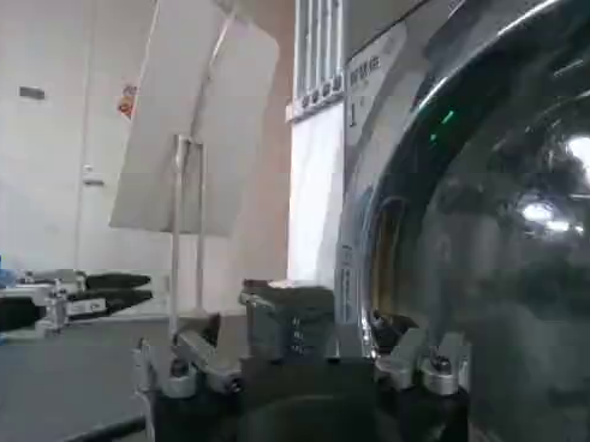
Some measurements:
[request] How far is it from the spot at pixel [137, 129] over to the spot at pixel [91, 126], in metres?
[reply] 1.07 meters
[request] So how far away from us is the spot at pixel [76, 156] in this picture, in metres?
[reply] 1.87 meters
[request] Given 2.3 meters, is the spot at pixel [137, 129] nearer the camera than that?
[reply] yes
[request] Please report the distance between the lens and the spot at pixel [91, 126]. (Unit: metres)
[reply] 1.91 meters
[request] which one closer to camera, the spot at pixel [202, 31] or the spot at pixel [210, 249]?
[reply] the spot at pixel [202, 31]
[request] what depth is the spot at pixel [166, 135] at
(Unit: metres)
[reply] 1.07 meters
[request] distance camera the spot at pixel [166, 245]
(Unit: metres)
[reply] 2.08 meters
